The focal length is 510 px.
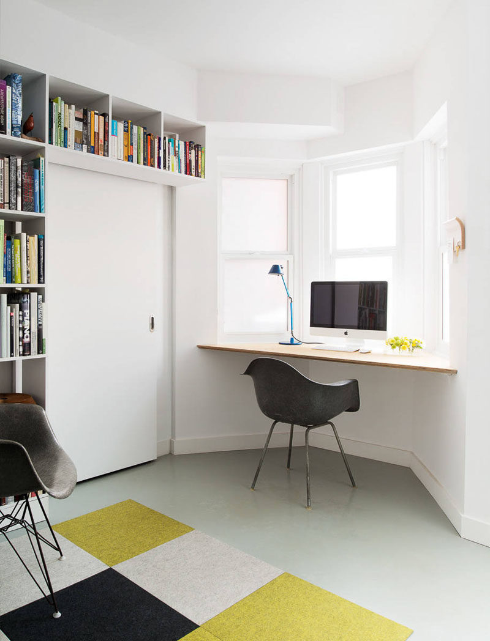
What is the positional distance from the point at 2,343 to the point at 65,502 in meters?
1.05

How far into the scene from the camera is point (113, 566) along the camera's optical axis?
2.29m

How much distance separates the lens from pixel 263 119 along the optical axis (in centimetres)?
380

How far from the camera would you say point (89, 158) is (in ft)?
9.98

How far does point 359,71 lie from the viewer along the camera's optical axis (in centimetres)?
371

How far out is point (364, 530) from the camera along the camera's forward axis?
8.78ft

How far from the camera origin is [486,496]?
2543 mm

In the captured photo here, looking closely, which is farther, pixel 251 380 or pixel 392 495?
pixel 251 380

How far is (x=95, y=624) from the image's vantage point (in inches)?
75.3

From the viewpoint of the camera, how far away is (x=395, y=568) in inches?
90.9

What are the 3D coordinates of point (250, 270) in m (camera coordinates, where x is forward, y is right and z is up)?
(4.25, 0.05, 0.42)

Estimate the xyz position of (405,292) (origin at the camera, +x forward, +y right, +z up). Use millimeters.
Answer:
(3762, 1183, 210)

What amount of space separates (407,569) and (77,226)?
105 inches

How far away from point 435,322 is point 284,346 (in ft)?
3.60

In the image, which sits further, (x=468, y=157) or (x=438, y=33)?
(x=438, y=33)

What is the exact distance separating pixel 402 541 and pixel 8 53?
3238 millimetres

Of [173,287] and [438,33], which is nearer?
[438,33]

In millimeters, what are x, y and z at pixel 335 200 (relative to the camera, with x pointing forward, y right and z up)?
(4141, 737, 970)

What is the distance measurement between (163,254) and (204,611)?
255 cm

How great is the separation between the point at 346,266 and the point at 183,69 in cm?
190

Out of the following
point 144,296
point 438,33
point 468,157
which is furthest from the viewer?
point 144,296

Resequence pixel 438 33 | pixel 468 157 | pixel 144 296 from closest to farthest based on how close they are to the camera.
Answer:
pixel 468 157 < pixel 438 33 < pixel 144 296

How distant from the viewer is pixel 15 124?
8.80 ft
